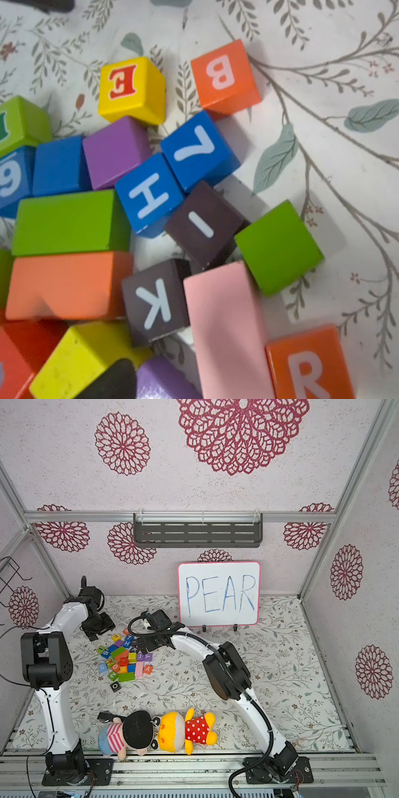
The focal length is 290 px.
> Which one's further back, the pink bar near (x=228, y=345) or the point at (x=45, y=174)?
point at (x=45, y=174)
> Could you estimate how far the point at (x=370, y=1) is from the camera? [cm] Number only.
14.5
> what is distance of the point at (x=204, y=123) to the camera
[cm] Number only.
15.2
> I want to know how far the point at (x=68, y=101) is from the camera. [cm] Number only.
22.1
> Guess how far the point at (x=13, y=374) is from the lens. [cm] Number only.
14.2
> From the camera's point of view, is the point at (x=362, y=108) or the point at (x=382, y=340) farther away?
point at (x=362, y=108)
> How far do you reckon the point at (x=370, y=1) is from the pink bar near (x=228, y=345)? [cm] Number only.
18.1
